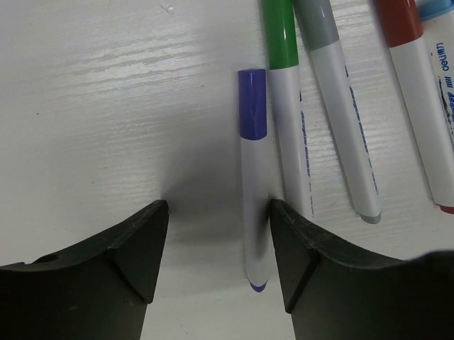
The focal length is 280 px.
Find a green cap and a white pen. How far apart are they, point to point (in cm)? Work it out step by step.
Green cap: at (278, 10), depth ~ 10.9 cm
White pen: at (251, 79), depth ~ 12.0 cm
Difference across the image ~ 2.6 cm
Depth difference = 12.0 - 10.9 = 1.1 cm
Straight-line distance = sqrt(difference across the image**2 + depth difference**2) = sqrt(2.6**2 + 1.1**2) = 2.8 cm
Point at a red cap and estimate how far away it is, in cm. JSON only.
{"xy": [398, 14], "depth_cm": 10.8}
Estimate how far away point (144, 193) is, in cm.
14.8
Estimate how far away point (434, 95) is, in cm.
11.9
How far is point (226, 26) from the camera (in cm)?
11.6
